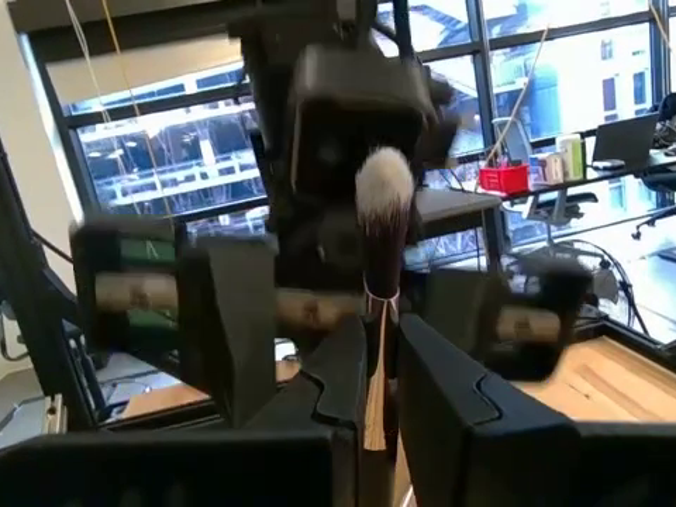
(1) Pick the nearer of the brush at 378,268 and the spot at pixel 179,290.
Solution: Looks like the brush at 378,268.
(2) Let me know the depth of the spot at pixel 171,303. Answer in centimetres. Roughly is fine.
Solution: Roughly 16 centimetres from the viewpoint.
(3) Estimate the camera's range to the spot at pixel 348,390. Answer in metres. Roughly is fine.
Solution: 0.07 metres from the camera.
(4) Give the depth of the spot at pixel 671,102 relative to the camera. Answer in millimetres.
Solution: Roughly 3248 millimetres from the viewpoint.
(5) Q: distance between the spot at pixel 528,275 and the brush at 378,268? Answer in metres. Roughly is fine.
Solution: Just about 0.11 metres.
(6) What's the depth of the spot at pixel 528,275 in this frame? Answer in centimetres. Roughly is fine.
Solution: Around 18 centimetres.
